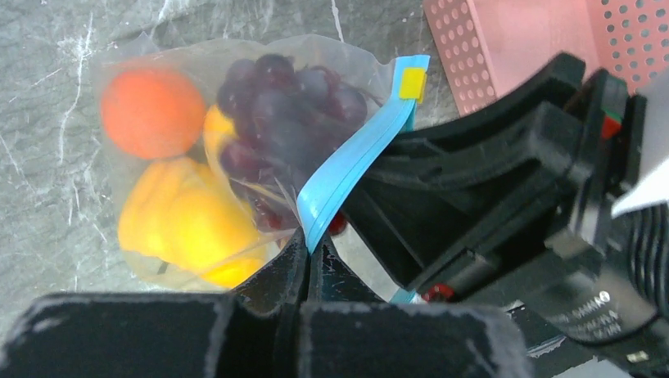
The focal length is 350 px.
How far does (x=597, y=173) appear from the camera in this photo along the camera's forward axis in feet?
0.313

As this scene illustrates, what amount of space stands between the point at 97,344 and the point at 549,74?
0.139 meters

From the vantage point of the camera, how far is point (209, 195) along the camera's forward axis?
0.827 feet

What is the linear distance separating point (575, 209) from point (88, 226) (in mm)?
369

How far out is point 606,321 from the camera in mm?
116

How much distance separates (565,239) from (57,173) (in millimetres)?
375

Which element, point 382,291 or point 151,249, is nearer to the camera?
point 151,249

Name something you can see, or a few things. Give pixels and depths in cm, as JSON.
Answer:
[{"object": "yellow bell pepper", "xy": [187, 231], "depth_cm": 24.5}, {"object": "zipper", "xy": [351, 169], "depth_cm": 12.7}, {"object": "zip-top bag", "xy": [187, 59], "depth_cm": 31.8}]

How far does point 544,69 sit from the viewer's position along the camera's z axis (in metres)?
0.125

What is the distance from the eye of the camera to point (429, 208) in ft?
0.461

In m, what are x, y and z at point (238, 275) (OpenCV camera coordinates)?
(-0.066, 0.059, 0.241)

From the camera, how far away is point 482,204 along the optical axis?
0.120m

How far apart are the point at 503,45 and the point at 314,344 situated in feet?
1.433

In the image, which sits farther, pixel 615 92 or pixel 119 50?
pixel 119 50

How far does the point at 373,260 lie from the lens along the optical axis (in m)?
0.390

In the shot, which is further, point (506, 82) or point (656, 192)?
point (506, 82)

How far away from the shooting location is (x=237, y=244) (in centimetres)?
24.0

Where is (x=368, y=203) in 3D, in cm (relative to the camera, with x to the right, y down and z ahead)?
(1.5, 0.7, 16.1)
